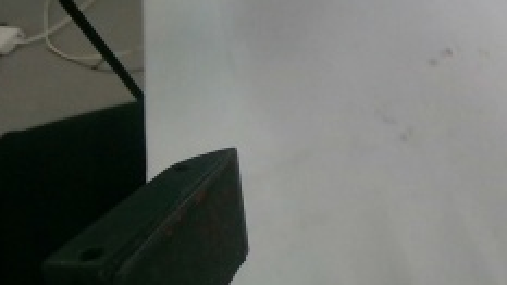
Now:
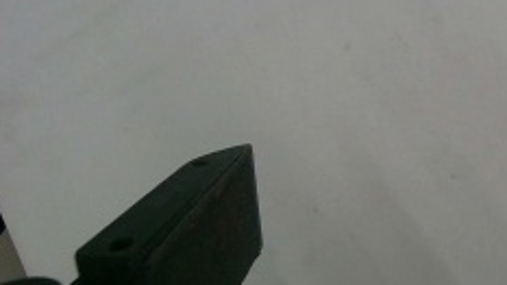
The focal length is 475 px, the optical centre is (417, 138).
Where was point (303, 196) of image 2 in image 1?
out of view
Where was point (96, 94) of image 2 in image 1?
[262, 230]
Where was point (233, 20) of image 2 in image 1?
[394, 187]
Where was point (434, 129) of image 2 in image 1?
out of view
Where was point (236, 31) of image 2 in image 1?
[394, 197]
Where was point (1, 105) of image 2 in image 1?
hidden
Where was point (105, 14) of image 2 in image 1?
[287, 162]
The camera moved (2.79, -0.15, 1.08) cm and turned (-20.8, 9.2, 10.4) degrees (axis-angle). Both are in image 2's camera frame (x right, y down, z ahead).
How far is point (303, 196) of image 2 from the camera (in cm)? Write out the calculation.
In image 1: out of view, so can't triangulate
Estimated depth ~ 17.1 cm
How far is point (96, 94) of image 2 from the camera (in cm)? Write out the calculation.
In image 1: (262, 230)
Lens distortion: small
Corrected for the turn = (262, 230) rotated by (20.8, -9.2, -10.4) degrees = (180, 92)
Disparity in x = 180 - 96 = 84 px
Pixels from centre = 180 - 417 = -237 px
Depth = (focal length * move right - pixels from centre * move ahead) / disparity = (475 * 2.79 - (-237) * 1.08) / 84 = (1325.25 - (-255.96)) / 84 = 1581.21 / 84 = 18.8 cm
